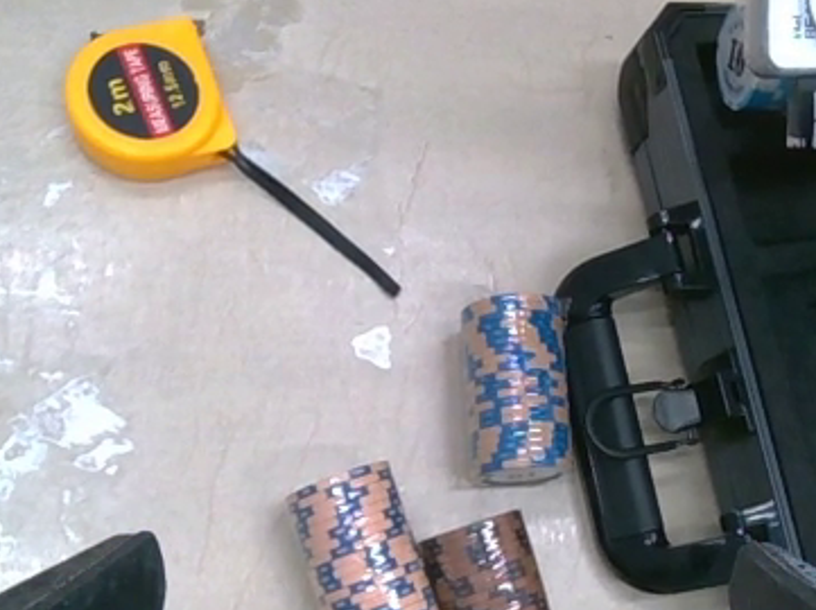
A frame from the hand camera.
[request] teleop here, will the yellow tape measure near (152, 120) fit between the pads at 30mm open?
a: No b: Yes
[reply] a
